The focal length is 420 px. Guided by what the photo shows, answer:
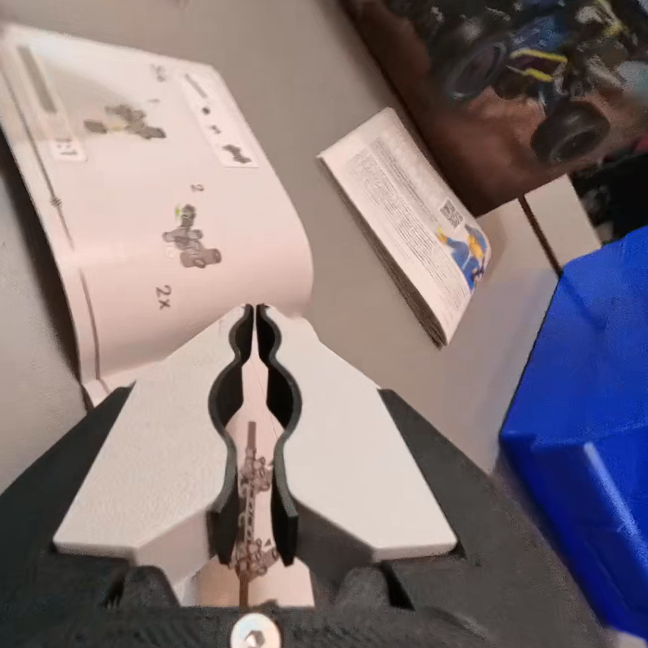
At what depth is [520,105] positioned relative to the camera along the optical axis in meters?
0.299

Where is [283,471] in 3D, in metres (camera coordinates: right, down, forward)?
(-0.008, 0.027, 0.074)

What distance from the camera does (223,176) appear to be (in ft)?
0.572

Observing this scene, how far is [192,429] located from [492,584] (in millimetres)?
55

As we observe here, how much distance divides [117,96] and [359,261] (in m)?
0.141

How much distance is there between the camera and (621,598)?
11.75 inches

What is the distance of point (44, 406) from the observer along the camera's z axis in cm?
11.5

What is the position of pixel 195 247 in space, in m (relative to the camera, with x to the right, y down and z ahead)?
(-0.050, -0.028, 0.154)

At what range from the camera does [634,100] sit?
27.9 centimetres

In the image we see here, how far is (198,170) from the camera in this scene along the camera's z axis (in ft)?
0.549

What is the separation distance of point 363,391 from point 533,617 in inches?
1.89

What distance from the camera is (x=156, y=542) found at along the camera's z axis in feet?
0.193

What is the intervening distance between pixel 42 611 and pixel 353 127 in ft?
0.931

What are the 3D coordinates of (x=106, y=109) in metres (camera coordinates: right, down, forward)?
(-0.085, -0.081, 0.154)

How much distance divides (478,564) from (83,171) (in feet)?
0.505

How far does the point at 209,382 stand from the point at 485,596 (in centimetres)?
6.3

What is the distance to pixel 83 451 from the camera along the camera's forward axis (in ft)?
0.232

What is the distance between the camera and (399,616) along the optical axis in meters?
0.052
